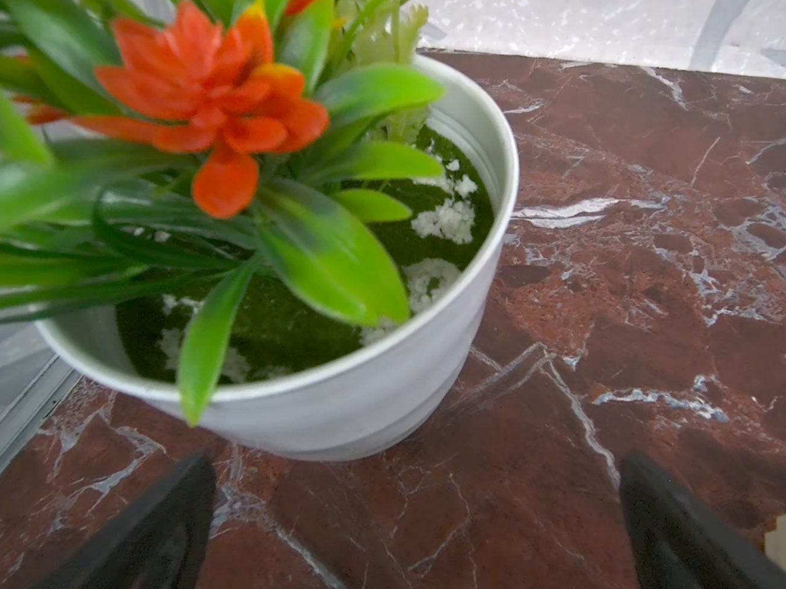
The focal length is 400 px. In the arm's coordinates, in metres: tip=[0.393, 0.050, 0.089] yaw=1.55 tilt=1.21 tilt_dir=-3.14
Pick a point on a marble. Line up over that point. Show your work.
Marble: at (739, 316)
Going straight down, the gripper lands at: (434, 537)
Offset right in the image ≈ 0.156 m
Offset up in the image ≈ 0.085 m
Image right, in the arm's axes = (cos(yaw), sin(yaw)) = (cos(1.55), sin(1.55)) = (0.021, 1.000)
Image up, in the arm's axes = (-sin(yaw), cos(yaw)) = (-1.000, 0.021)
Move = offset right * image right + offset up * image up = 0.156 * (0.021, 1.000) + 0.085 * (-1.000, 0.021) = (-0.082, 0.158) m
Goal = tip + move = (0.393, 0.050) + (-0.082, 0.158) = (0.311, 0.208) m
Length of the move = sqrt((-0.082)^2 + 0.158^2) = 0.178 m
Lined up before moving (within 0.02 m)? 0.178 >= 0.02, so no
